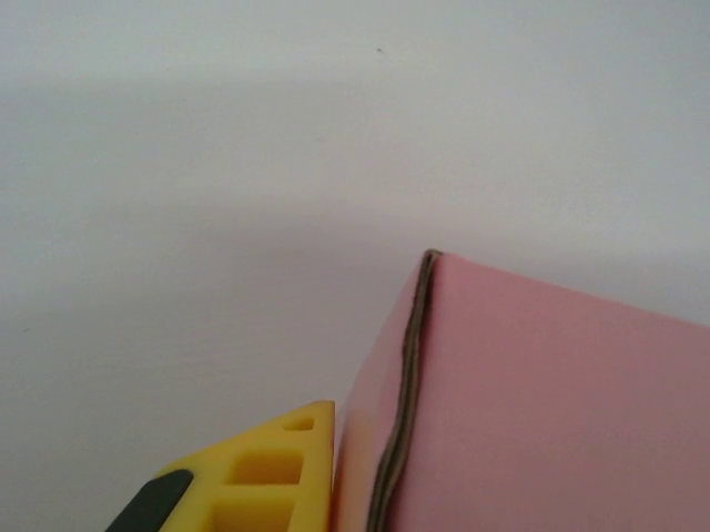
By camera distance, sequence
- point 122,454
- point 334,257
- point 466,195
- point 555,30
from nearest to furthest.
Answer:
point 122,454 < point 334,257 < point 466,195 < point 555,30

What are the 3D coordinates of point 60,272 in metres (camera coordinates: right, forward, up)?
(-0.090, 0.133, -0.002)

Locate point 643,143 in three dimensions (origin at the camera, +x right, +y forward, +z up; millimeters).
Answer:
(148, 218, 62)

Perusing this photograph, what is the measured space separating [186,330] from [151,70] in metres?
0.11

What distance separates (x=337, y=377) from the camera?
5.41 inches

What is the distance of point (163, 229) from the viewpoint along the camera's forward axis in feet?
0.48

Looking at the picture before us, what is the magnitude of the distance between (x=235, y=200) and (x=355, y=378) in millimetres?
76

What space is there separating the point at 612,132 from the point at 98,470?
0.26m

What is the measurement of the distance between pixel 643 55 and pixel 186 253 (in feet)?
0.91

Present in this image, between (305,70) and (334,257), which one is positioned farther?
(305,70)

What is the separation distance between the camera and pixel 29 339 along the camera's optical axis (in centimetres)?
12.4

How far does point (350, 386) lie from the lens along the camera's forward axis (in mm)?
137

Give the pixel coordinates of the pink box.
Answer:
(555, 410)

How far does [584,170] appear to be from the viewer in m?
0.20

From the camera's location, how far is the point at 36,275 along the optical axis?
0.13 meters

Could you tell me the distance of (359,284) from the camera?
0.500 feet

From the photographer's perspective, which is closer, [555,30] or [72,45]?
[72,45]

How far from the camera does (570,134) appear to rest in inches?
8.25
